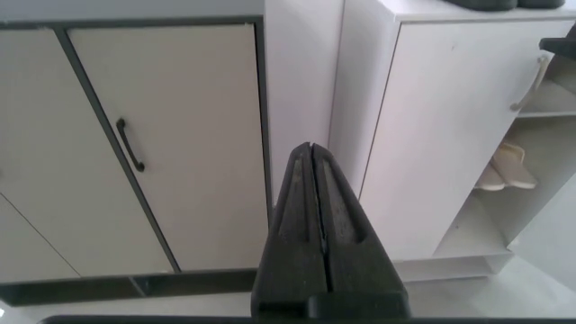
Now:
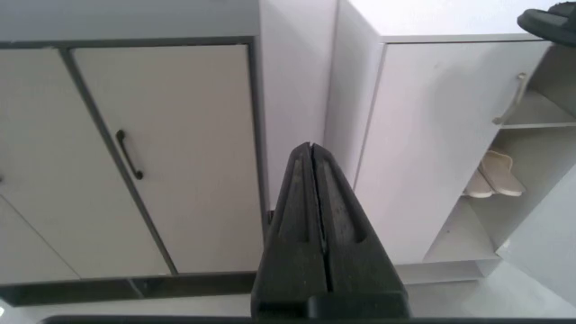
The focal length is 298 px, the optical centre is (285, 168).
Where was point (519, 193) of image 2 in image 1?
[533, 185]
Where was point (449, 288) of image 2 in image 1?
[458, 285]
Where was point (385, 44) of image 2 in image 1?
[400, 23]
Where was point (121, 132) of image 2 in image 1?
[121, 121]
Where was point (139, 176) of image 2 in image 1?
[141, 168]
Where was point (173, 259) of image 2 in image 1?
[175, 256]
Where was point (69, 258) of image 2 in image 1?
[69, 256]
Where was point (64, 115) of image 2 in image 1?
[62, 103]
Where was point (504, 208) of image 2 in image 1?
[515, 202]
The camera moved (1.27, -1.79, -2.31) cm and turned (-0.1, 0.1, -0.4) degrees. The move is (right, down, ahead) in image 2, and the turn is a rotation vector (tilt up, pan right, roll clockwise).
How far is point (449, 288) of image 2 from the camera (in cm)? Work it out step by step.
Match in image 1: (458, 285)
Lens distortion: small
Corrected for the turn = (458, 285) rotated by (0.1, -0.1, 0.4) degrees = (456, 285)
Shift in x = 456 − 449 = 7 px, too small to triangulate
Depth ≈ 100.5 cm
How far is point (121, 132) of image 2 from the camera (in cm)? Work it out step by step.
Match in image 1: (121, 121)
Lens distortion: small
Corrected for the turn = (121, 121) rotated by (0.1, -0.1, 0.4) degrees = (121, 119)
Shift in y = 119 − 132 = -13 px
Pixels from centre = 119 − 168 = -49 px
Depth = (focal length × move down − pixels from centre × move ahead) ÷ shift = (298 × (-1.79) − (-49) × (-2.31)) ÷ (-13) = (-533.42 − 113.19) ÷ (-13) = -646.61 ÷ (-13) = 49.7 cm
